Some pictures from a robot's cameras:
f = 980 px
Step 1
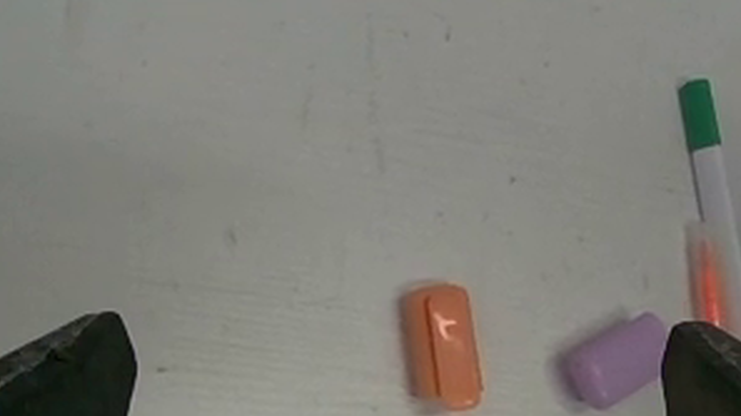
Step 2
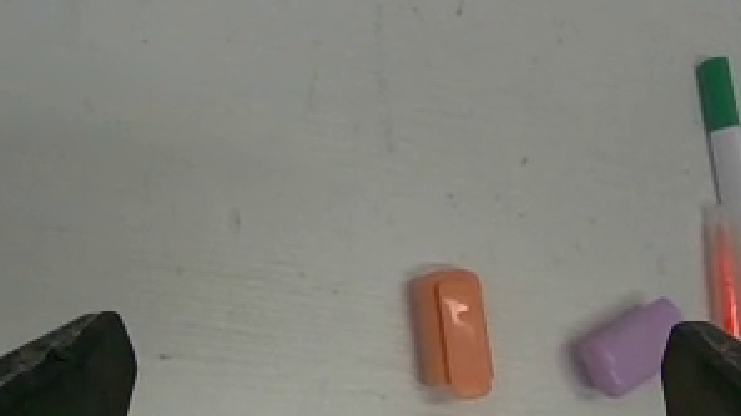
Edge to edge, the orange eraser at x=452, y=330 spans 25 millimeters.
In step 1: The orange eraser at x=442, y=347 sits 348 millimeters from the camera.
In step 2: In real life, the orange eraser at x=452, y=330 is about 46 millimeters long.
